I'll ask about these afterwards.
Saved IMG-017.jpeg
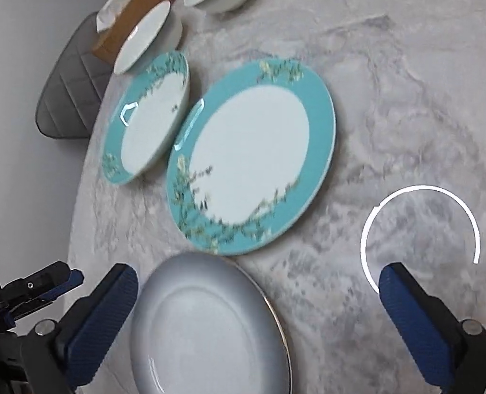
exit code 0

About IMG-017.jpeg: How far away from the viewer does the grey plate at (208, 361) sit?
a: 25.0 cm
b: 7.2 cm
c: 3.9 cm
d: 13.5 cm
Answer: a: 25.0 cm
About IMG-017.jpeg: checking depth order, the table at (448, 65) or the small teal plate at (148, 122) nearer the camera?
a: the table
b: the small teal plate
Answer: a: the table
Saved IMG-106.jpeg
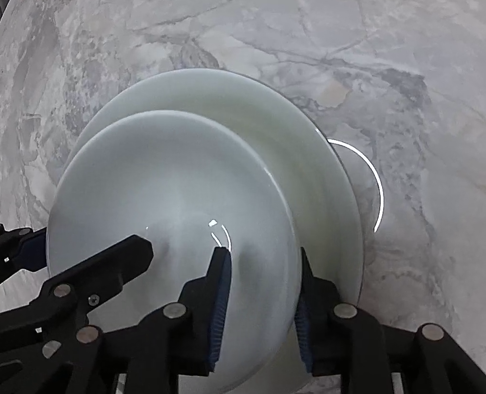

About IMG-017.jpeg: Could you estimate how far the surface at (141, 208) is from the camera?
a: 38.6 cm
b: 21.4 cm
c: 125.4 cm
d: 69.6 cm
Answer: a: 38.6 cm
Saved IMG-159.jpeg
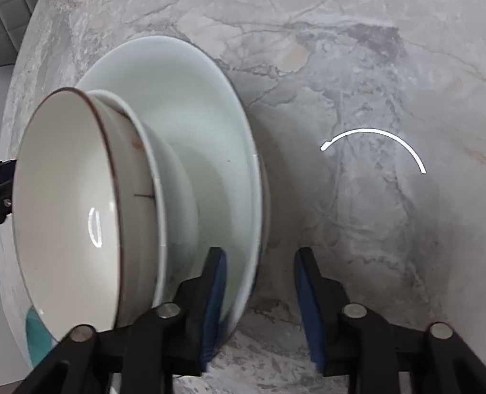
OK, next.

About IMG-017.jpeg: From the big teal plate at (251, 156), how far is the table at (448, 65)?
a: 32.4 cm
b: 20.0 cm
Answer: b: 20.0 cm
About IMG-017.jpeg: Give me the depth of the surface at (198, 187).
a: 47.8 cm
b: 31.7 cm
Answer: b: 31.7 cm
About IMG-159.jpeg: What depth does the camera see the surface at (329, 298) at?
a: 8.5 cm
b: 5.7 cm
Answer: a: 8.5 cm
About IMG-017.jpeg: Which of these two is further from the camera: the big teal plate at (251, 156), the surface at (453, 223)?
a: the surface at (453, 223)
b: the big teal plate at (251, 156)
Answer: b: the big teal plate at (251, 156)
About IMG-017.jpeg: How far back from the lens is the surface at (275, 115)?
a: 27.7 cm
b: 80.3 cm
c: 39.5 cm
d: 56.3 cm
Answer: a: 27.7 cm
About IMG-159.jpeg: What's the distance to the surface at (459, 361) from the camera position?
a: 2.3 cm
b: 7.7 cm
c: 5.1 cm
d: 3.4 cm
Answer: c: 5.1 cm
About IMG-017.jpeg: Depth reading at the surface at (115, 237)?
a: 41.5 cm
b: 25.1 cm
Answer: a: 41.5 cm
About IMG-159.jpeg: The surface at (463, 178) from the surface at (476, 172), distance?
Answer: 0.7 cm
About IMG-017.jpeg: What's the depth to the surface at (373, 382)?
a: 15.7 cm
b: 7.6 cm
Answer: a: 15.7 cm
